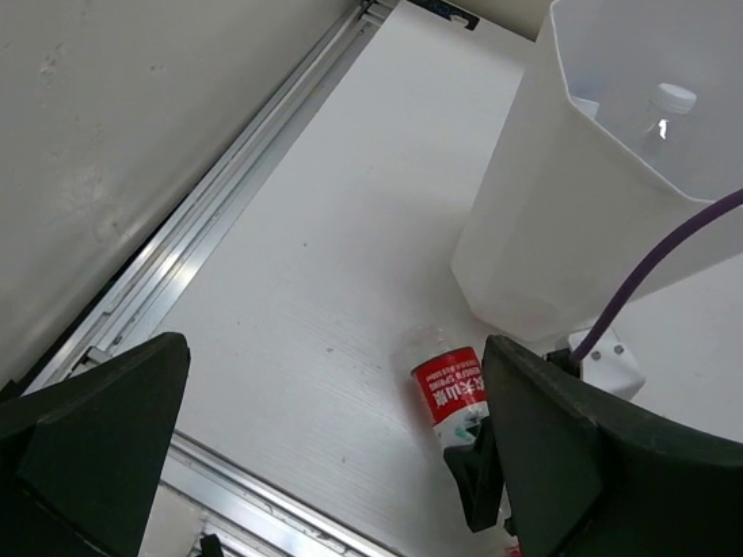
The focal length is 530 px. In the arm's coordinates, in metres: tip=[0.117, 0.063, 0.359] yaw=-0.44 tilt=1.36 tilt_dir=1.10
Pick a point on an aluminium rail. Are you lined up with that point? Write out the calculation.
Aluminium rail: at (199, 247)
Spot straight below the gripper: (273, 487)
Error right in the picture ≈ -0.095 m
Error up in the picture ≈ 0.236 m
Picture right, in the arm's axes = (cos(yaw), sin(yaw)) = (cos(-0.44), sin(-0.44)) = (0.905, -0.426)
Picture up, in the arm's axes = (-sin(yaw), cos(yaw)) = (0.426, 0.905)
Move = error right × picture right + error up × picture up = -0.095 × (0.905, -0.426) + 0.236 × (0.426, 0.905) = (0.015, 0.254) m
Target = tip + move = (0.117, 0.063) + (0.015, 0.254) = (0.132, 0.317) m
Length of the move = √(0.015² + 0.254²) = 0.254 m
Lined up (within 0.02 m)? 0.254 ≥ 0.02, so no
